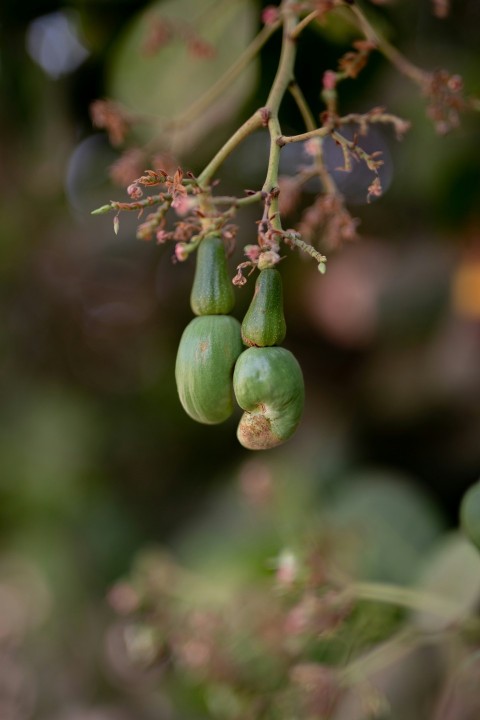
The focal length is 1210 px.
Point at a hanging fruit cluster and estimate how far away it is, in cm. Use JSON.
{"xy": [237, 364], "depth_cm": 38.2}
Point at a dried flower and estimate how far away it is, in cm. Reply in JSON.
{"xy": [110, 120], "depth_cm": 47.5}
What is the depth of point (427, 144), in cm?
66.3
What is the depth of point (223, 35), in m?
0.551
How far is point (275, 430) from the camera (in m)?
0.381
